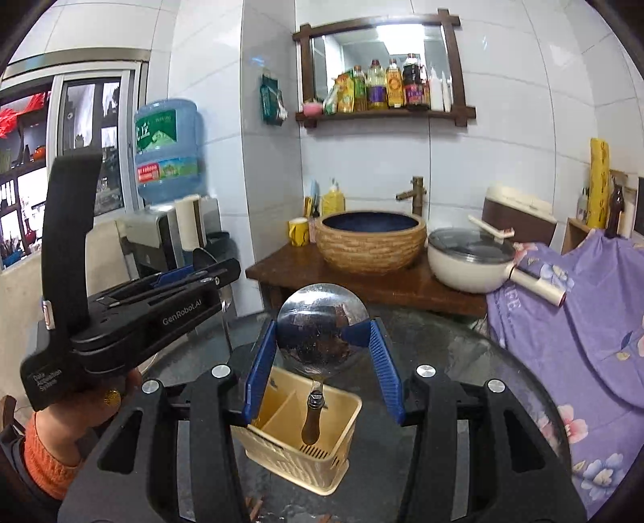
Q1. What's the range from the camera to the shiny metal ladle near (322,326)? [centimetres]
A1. 11.2 centimetres.

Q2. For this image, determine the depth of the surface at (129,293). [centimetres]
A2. 13.9 centimetres.

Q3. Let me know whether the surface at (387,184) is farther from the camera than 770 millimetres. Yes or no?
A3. Yes.

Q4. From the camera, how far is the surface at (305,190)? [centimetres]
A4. 117.2 centimetres.

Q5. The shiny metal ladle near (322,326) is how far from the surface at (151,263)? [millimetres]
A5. 925 millimetres.

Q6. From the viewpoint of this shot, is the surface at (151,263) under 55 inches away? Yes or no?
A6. Yes.

